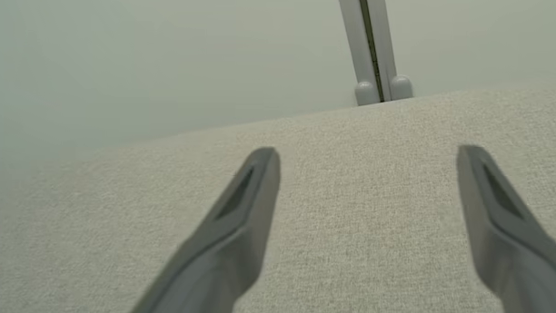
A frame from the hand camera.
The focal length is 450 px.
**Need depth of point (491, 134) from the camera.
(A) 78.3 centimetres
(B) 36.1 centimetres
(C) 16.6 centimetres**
B

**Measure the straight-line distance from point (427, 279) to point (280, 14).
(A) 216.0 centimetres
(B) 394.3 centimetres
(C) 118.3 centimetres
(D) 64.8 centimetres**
D

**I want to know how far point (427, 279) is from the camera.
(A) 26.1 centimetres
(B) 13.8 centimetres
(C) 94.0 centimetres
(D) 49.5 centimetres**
A

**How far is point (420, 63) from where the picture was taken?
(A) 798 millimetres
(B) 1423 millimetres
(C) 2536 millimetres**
A

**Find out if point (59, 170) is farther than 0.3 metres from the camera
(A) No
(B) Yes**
B

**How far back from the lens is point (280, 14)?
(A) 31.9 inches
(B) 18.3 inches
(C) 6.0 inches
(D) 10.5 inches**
A

